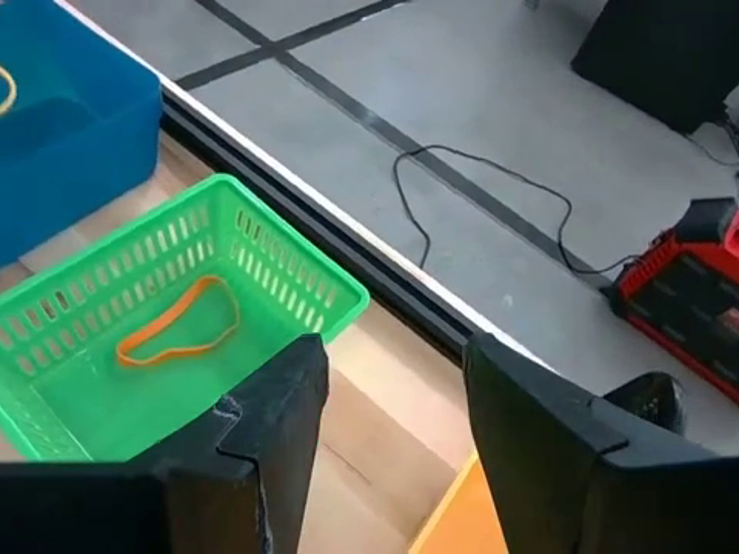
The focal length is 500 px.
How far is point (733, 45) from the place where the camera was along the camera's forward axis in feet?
6.085

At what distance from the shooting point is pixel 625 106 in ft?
7.159

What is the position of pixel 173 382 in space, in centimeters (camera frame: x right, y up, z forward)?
(-10.2, -5.5, 25.7)

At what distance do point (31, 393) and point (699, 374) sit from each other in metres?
1.587

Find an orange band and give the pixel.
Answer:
(180, 333)

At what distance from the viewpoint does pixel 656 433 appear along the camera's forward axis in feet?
0.219

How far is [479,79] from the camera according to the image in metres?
2.073

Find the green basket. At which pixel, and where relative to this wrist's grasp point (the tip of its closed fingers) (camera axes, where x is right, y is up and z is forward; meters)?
(66, 383), offset (-0.158, -0.036, 0.135)

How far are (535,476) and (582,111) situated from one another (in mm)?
2300

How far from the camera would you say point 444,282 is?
1.411 metres

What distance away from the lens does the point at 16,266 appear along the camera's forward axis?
0.276m

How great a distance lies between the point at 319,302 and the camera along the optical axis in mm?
271

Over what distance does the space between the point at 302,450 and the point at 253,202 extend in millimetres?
203

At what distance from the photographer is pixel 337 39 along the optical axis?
2.022 meters

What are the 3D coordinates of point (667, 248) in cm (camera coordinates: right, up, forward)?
(74.8, 7.2, 127.5)

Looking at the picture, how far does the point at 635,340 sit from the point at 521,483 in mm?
1534

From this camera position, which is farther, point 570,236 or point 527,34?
point 527,34

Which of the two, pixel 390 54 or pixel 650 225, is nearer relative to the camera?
pixel 650 225
